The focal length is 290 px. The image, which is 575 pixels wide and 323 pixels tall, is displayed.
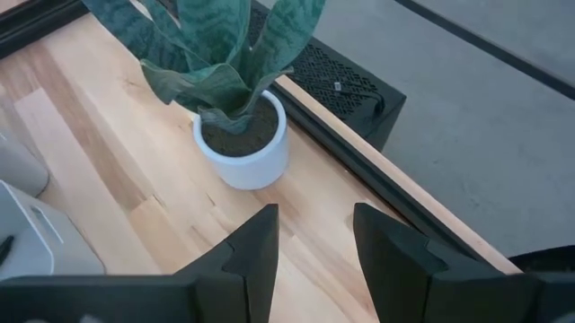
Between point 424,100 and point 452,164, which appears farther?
point 424,100

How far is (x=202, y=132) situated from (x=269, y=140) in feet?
0.232

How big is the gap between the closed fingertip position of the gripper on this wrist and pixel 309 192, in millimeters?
233

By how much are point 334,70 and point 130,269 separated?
2.150ft

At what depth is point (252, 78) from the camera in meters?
0.237

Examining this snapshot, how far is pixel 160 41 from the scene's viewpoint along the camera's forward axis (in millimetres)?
226

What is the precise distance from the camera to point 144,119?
400 mm

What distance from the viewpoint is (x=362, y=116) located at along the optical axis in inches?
27.46

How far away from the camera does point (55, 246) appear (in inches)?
9.92

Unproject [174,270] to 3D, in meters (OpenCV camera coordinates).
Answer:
(-0.121, 0.114, 0.310)

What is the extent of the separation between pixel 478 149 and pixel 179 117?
1.366m

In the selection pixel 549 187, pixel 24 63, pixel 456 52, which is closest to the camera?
pixel 24 63

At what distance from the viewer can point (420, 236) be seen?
7.7 cm

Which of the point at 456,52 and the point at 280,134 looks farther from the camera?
the point at 456,52

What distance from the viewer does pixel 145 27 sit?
0.219 meters

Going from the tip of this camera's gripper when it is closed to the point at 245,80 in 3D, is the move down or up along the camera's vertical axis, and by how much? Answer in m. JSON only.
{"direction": "up", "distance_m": 0.088}

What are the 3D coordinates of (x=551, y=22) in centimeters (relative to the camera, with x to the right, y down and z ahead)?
(147.8, -79.4, 162.6)

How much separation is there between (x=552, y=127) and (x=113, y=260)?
1.765 m

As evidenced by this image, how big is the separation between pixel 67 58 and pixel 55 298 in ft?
1.854

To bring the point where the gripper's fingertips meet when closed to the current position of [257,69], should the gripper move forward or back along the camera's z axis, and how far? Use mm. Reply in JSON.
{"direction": "forward", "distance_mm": 124}

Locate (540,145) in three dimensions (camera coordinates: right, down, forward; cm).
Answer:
(113.7, -8.2, 130.0)

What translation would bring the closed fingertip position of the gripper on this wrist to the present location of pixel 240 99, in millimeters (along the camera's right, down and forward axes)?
(-47, -68, 114)

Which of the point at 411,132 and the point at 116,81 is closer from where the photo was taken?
the point at 116,81

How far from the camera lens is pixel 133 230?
1.089 ft

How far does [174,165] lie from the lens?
366 millimetres

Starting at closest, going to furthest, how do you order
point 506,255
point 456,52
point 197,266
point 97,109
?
point 197,266 < point 97,109 < point 506,255 < point 456,52

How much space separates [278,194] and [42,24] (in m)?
0.499
